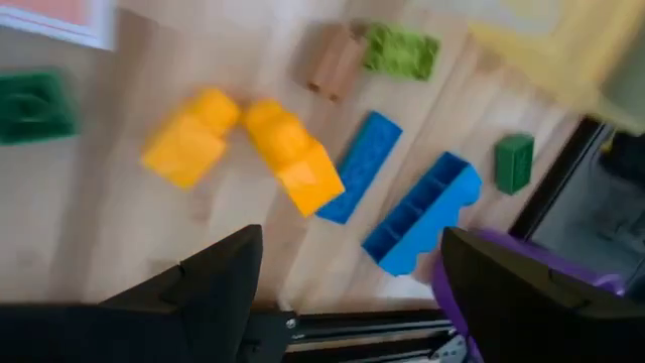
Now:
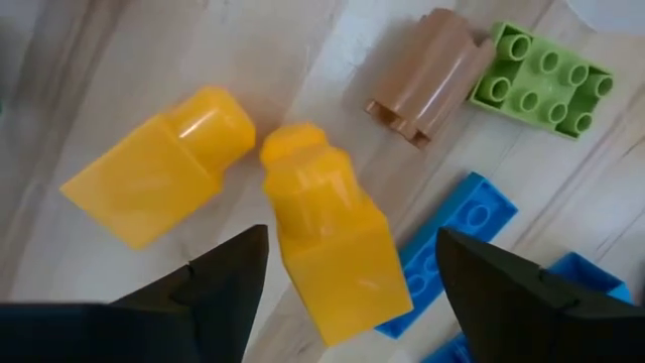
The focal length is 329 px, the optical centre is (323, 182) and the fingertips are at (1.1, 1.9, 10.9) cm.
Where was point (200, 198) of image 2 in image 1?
[217, 154]
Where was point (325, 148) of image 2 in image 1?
[283, 116]
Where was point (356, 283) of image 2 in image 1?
[313, 184]
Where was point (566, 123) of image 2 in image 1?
[419, 72]
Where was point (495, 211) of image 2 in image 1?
[390, 133]
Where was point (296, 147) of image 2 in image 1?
[267, 118]
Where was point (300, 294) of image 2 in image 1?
[285, 192]
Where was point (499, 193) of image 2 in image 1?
[390, 121]
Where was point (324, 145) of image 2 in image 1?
[282, 114]
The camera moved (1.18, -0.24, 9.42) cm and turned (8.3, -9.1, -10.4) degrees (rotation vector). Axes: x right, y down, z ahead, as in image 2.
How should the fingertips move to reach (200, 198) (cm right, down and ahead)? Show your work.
Match in image 1: (217, 154)
Lens distortion: small
Without the rotation = (217, 154) rotated by (-8.3, 9.1, 10.4) degrees = (275, 188)
Disparity in x = 275 − 200 = 75 px
Pixels from centre = 275 − 323 = -48 px
Depth = (focal length × move right − pixels from centre × move ahead) / disparity = (329 × 1.18 − (-48) × 9.42) / 75 = (388.22 − (-452.16)) / 75 = 840.38 / 75 = 11.2 cm
Right of the camera = (x − centre x) × depth / focal length = (200 − 323) × 11.2 / 329 = -4.2 cm
Down from the camera = (y − centre y) × depth / focal length = (198 − 182) × 11.2 / 329 = 0.5 cm
From the fingertips = (right, down, depth) − fingertips = (-4.2, 0.5, 11.2) − (1.1, 1.9, 10.9) = (-5.3, -1.4, 0.3) cm
Between the fingers? no
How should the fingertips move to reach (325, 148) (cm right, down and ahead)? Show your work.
Match in image 1: (283, 116)
Lens distortion: small
Without the rotation = (283, 116) rotated by (-8.3, 9.1, 10.4) degrees = (344, 163)
Disparity in x = 344 − 325 = 19 px
Pixels from centre = 344 − 323 = 21 px
Depth = (focal length × move right − pixels from centre × move ahead) / disparity = (329 × 1.18 − 21 × 9.42) / 19 = (388.22 − 197.82) / 19 = 190.4 / 19 = 10.0 cm
Right of the camera = (x − centre x) × depth / focal length = (325 − 323) × 10.0 / 329 = 0.1 cm
Down from the camera = (y − centre y) × depth / focal length = (148 − 182) × 10.0 / 329 = -1.0 cm
From the fingertips = (right, down, depth) − fingertips = (0.1, -1.0, 10.0) − (1.1, 1.9, 10.9) = (-1.0, -2.9, -0.9) cm
Between the fingers? no
